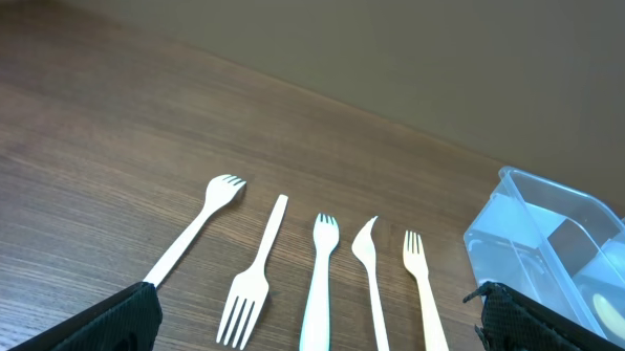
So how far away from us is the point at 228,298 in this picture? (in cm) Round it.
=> about 26 cm
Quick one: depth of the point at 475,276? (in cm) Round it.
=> about 36 cm
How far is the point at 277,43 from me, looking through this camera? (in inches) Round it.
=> about 23 in
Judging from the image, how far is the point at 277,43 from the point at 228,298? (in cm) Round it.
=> about 46 cm
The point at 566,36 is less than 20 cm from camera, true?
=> no
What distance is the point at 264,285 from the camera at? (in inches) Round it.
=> about 11 in
